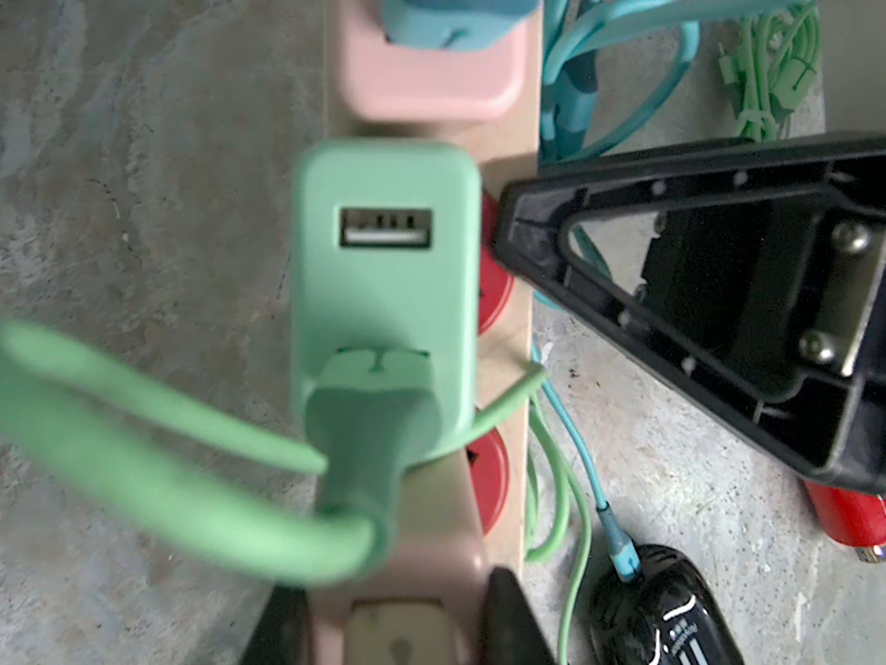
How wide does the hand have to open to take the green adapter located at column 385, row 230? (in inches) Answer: 1.1 in.
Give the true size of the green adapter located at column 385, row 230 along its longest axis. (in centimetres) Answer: 5.1 cm.
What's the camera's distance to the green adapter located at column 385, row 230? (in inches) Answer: 3.5 in.
